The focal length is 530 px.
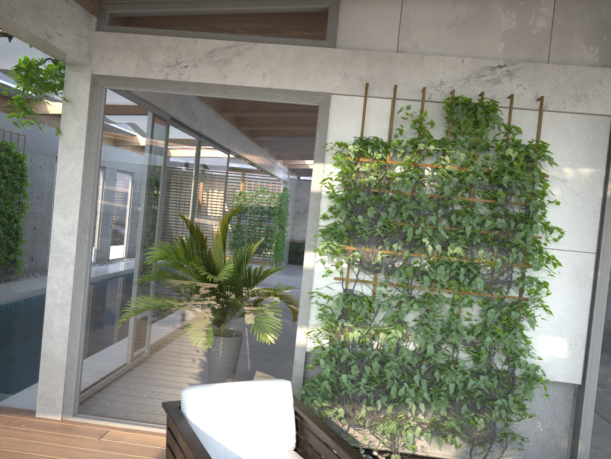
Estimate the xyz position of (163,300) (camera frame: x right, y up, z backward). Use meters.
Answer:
(-1.08, -0.54, -4.04)

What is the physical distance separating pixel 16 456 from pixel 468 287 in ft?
10.5

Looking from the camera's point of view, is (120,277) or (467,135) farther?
(120,277)

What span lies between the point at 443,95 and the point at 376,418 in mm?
2345

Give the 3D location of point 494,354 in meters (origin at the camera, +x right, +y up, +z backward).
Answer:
(1.33, -0.88, -3.72)

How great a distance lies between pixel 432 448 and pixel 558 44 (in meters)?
3.06

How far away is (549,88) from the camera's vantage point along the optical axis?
3713mm

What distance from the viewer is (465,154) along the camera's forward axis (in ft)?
11.8

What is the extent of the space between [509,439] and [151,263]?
9.76 ft

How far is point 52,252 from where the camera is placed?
4.05 m

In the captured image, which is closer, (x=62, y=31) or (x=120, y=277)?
(x=62, y=31)

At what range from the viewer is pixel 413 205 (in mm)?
3693

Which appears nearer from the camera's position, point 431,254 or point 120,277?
point 431,254

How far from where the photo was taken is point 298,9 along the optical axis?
3.91 metres

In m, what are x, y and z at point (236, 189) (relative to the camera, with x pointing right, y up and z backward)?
(-0.52, 0.30, -3.98)

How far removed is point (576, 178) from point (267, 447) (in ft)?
9.06

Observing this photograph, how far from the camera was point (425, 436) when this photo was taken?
369 centimetres

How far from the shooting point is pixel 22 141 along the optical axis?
1009 centimetres

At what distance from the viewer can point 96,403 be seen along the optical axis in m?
4.10

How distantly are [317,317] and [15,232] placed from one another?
800 centimetres

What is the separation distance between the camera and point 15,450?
353 centimetres
